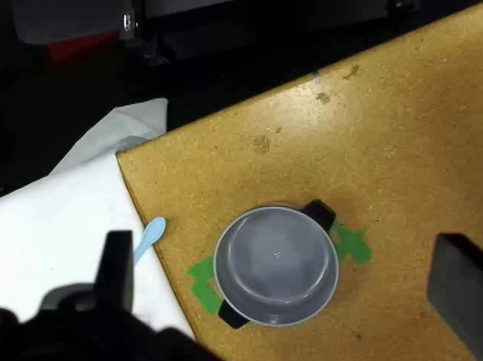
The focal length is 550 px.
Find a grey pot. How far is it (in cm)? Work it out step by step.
Location: (273, 263)
Edges: (213, 266), (338, 266)
Size in pixels = 338 − 213 = 125 px
Real size ≈ 13.1 cm
Depth = focal length × real size ÷ size in pixels = 550 × 13.1 ÷ 125 = 57.6 cm
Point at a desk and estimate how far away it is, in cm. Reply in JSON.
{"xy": [453, 122], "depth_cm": 56.4}
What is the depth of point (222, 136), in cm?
62.0
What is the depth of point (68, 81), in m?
1.478
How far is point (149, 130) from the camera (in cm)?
138.2
